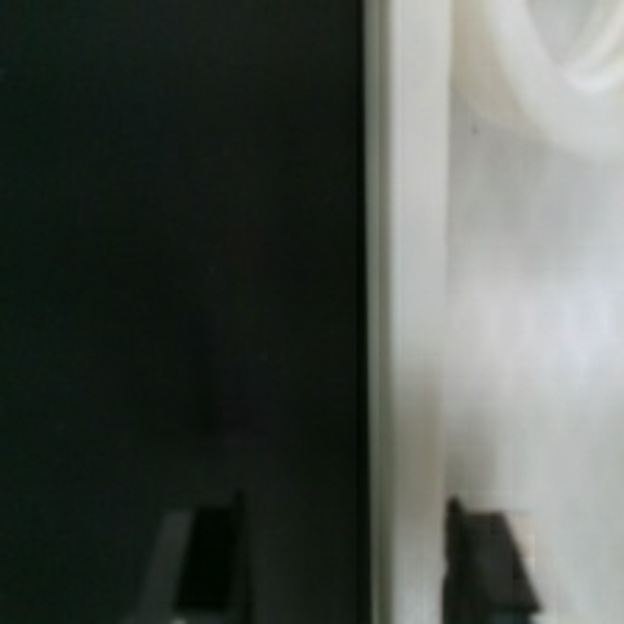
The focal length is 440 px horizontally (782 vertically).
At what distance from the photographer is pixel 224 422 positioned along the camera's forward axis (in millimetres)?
89

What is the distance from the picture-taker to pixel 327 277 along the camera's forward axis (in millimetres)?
84

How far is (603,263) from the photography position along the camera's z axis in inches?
3.17

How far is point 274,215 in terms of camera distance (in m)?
0.082

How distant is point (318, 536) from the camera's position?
9.2cm

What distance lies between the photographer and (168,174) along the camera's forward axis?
8.1 centimetres

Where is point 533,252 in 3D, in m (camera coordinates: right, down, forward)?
(0.039, -0.006, 0.080)

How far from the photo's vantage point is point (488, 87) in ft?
0.250

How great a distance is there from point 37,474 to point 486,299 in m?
0.092

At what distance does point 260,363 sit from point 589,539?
0.229 ft

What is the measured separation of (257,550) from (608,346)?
73 millimetres

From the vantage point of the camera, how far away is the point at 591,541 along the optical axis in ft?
0.295

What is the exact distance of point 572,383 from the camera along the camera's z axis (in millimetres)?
84

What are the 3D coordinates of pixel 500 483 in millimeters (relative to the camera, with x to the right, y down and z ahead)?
(37, 20, 88)

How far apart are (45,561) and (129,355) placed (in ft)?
0.112

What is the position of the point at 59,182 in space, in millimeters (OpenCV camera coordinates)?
(-47, -13, 82)

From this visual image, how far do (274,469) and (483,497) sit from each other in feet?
0.139
